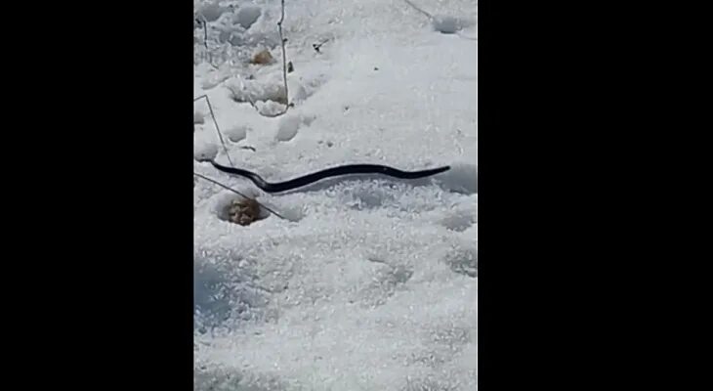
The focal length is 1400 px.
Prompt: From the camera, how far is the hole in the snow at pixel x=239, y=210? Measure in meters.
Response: Approx. 3.10 m

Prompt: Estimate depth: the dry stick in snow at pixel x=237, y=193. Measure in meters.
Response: Approx. 3.13 m

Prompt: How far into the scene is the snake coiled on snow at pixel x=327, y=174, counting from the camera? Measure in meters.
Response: Approx. 3.15 m

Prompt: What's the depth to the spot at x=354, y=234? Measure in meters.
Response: Approx. 3.04 m

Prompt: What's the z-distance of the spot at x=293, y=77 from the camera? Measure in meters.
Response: Approx. 3.32 m

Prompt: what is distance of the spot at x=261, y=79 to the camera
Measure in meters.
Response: Approx. 3.32 m

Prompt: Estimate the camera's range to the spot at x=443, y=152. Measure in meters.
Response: Approx. 3.15 m

